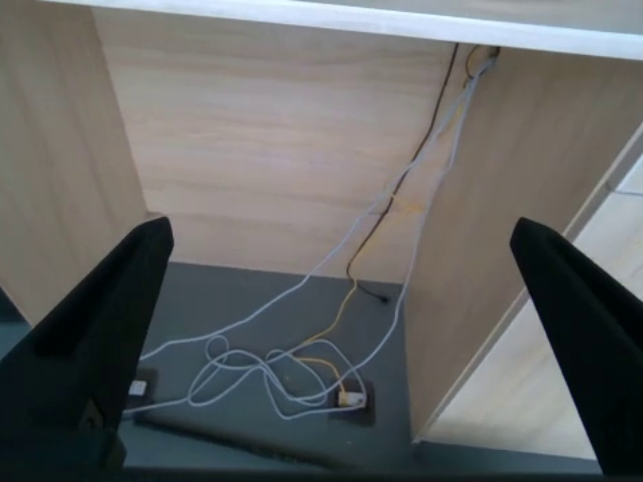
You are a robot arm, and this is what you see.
Query: How far away does the spot at pixel (537, 93) sit from the point where this was shot?
Result: approximately 25.1 inches
Query: The spot at pixel (299, 292) farther than the spot at pixel (468, 197) by?
Result: approximately 17.9 inches
Query: Judging by depth only, is the spot at pixel (232, 158) nearer to the viewer than the spot at pixel (272, 76)?
Result: no
Query: Determine whether the spot at pixel (409, 307) is located at a distance greater than 100 inches from the camera.
Result: no
Query: If I'm looking through this camera, how far away is the spot at pixel (260, 212)?
Result: approximately 47.0 inches
